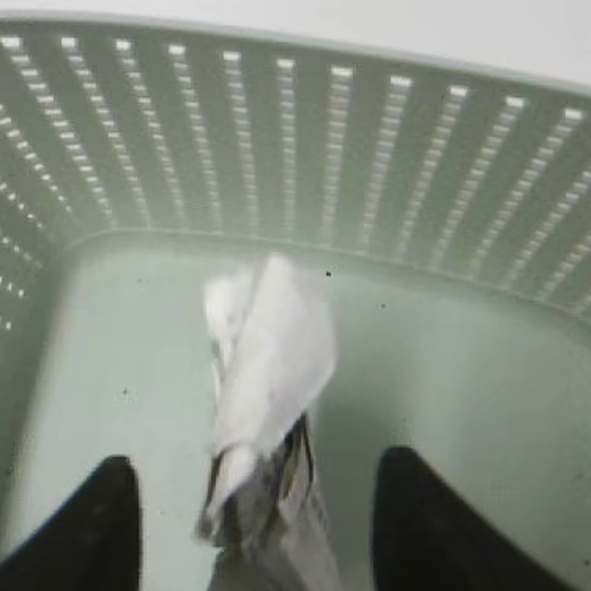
Moving straight along its axis, the tool tip reaches the level of the basket @ (x=390, y=142) after 7 centimeters.
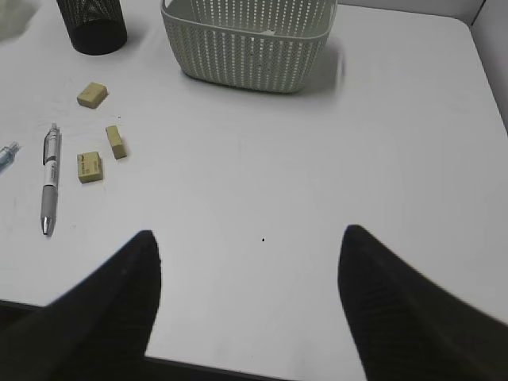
Moving straight along its axis, the tool tip reaches the level of the erasers after 28 centimeters.
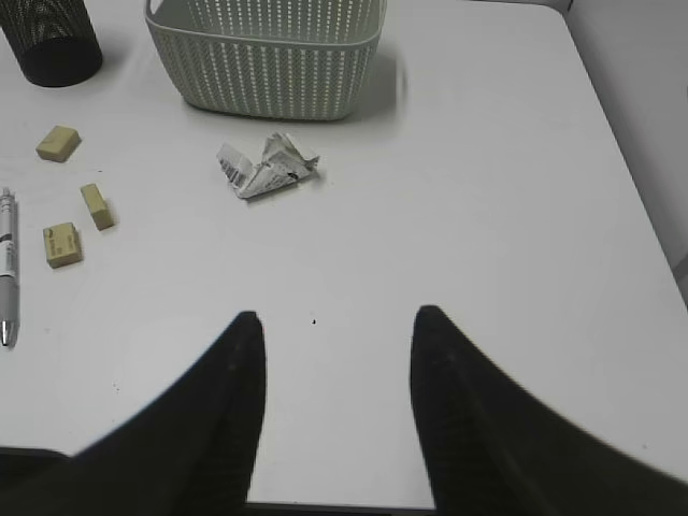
Moving straight along its axis, the tool tip reaches the level of the pale sage-green perforated basket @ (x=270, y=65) after 37 centimeters.
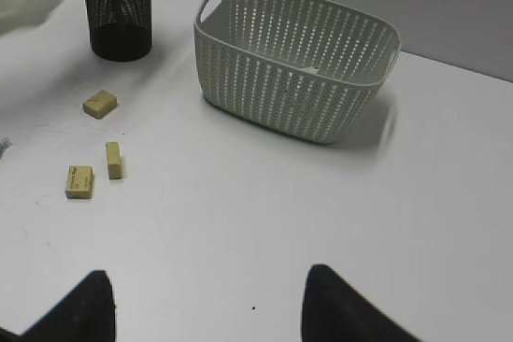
Moving straight along its axis, the tool tip reaches the level of the erasers after 40 centimeters.
